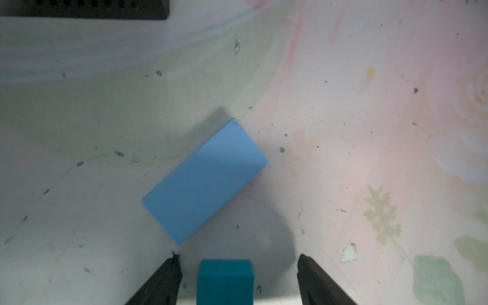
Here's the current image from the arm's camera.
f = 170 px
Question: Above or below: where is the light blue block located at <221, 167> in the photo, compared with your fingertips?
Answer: above

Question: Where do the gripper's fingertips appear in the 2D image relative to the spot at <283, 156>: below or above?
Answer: below

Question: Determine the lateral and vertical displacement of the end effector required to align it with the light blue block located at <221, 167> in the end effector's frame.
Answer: left: 1.0 cm and up: 4.6 cm

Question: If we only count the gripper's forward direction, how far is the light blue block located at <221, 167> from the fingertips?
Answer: approximately 1.2 cm

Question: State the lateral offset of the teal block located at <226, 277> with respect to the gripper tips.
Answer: left: 0.7 cm

